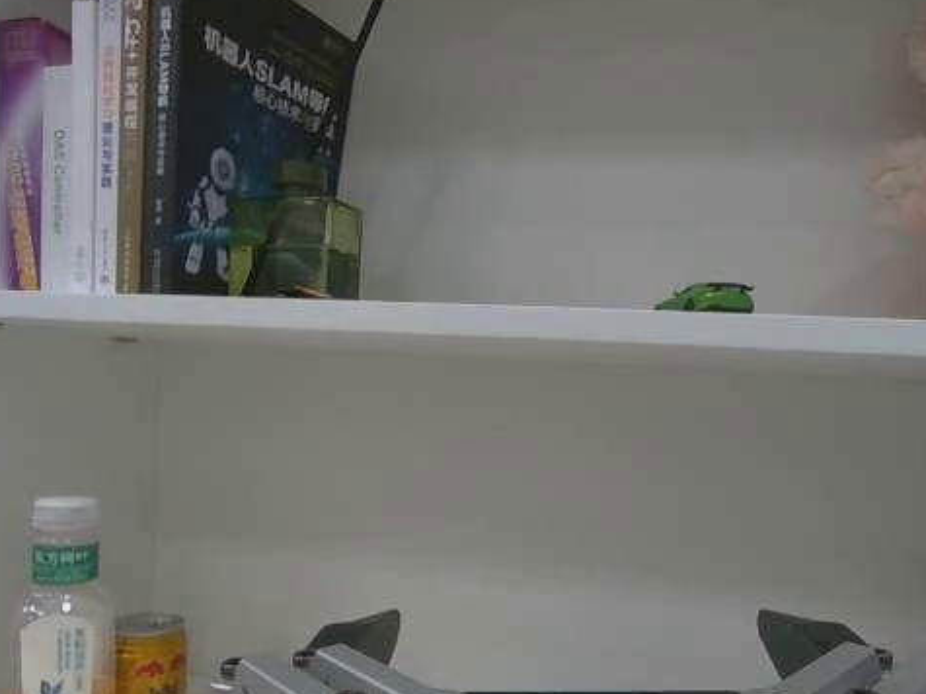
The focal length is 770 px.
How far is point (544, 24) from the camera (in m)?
0.647
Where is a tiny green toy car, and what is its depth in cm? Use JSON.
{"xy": [704, 295], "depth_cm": 43.9}
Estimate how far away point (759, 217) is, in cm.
61.7
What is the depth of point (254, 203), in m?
0.585
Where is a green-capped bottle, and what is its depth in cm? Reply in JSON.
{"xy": [61, 644], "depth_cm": 51.6}
